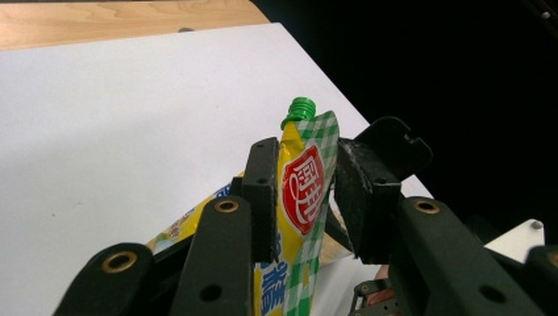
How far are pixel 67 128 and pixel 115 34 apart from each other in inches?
6.86

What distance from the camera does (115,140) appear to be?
279 mm

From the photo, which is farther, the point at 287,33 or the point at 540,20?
the point at 540,20

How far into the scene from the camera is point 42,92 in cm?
26.4

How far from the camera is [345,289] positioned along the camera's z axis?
0.344 m

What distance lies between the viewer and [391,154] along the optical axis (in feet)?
0.989

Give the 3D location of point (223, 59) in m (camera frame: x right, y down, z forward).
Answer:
(-0.084, -0.151, 0.440)

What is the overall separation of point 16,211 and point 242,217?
0.234 meters

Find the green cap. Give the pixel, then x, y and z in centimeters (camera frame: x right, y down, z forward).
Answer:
(300, 109), at (1.4, -2.9, 17.2)

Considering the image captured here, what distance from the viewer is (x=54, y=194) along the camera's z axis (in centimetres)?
22.8

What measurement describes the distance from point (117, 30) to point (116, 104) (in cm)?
14.2

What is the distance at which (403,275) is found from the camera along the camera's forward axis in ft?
0.232

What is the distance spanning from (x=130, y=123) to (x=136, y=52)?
0.111 m

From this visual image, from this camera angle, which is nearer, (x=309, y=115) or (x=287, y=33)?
(x=309, y=115)

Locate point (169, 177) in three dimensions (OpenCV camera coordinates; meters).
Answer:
(-0.111, 0.020, 0.291)

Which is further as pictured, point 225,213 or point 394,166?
point 394,166

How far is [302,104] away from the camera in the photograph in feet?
0.570

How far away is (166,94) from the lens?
345 millimetres
